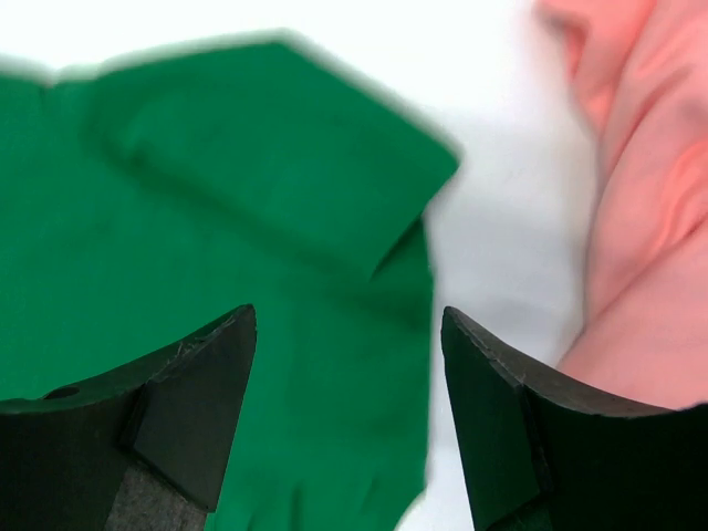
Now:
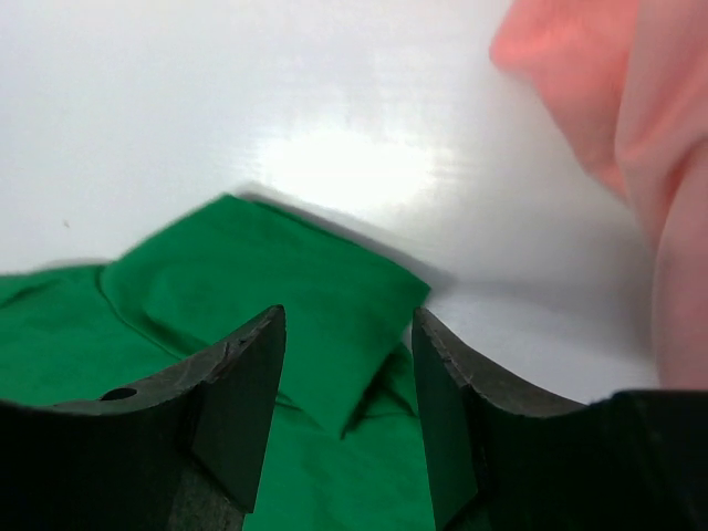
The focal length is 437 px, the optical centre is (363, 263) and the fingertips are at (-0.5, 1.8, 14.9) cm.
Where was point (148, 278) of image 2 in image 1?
[140, 103]
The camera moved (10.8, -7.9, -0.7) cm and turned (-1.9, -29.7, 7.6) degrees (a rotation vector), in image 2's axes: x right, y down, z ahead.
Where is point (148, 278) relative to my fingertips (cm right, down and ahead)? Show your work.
Match in image 1: (140, 103)
Lens distortion: small
Corrected for the turn = (140, 103) rotated by (1.9, 29.7, -7.6) degrees = (364, 120)
Parallax in x = 364 − 148 = 216 px
Pixels from centre = 364 − 363 = 1 px
Depth = (focal length × move right − pixels from centre × move ahead) / parallax = (437 × 10.8 − 1 × (-0.7)) / 216 = (4719.6 − (-0.7)) / 216 = 4720.3 / 216 = 21.9 cm
Right of the camera = (x − centre x) × depth / focal length = (148 − 363) × 21.9 / 437 = -10.8 cm
Down from the camera = (y − centre y) × depth / focal length = (278 − 263) × 21.9 / 437 = 0.8 cm
From the fingertips = (right, down, depth) − fingertips = (-10.8, 0.8, 21.9) − (-0.5, 1.8, 14.9) = (-10.3, -1.0, 7.0) cm
Would closing now pinch that exact spot? no
